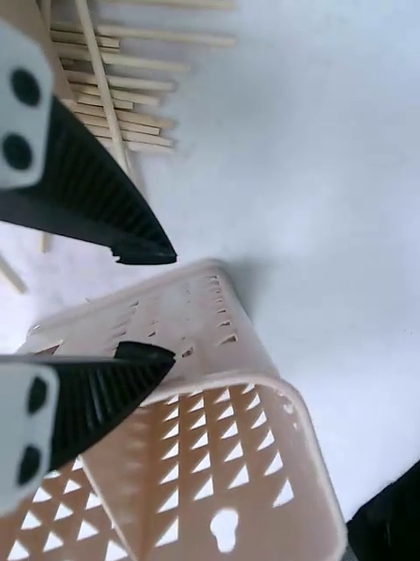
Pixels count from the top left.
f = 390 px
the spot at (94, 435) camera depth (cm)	9.4
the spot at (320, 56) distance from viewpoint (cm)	23.6
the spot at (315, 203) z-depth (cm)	25.5
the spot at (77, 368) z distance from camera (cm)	9.0
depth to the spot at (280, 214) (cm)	25.6
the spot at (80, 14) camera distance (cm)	22.3
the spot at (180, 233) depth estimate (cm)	25.6
